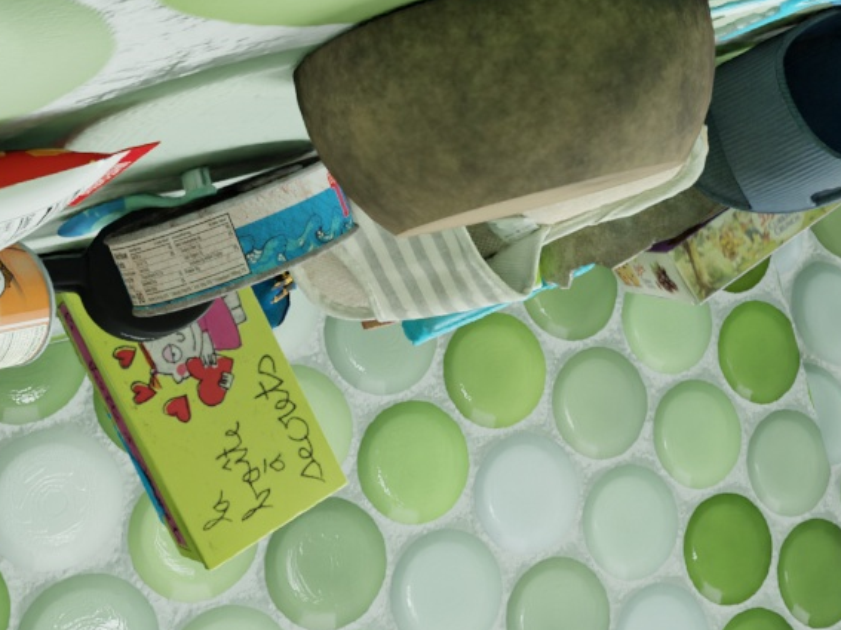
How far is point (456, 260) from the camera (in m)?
0.757
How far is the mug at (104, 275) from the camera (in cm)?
82.5
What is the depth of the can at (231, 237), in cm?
73.7
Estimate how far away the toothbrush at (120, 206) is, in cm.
74.4
